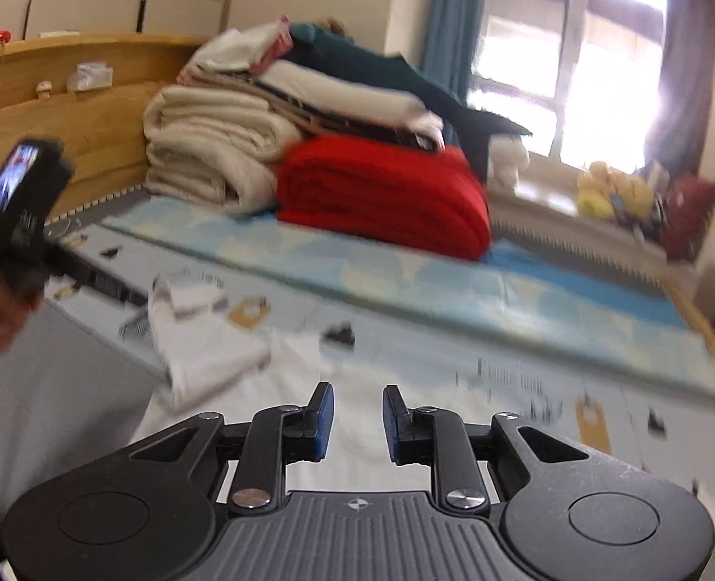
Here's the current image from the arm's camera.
depth of the point at 273,553
In cm, please. No need to be exact. 4
Say the depth of the shirt at 216,364. In cm, please. No need to be exact. 45
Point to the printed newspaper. No printed newspaper in this image.
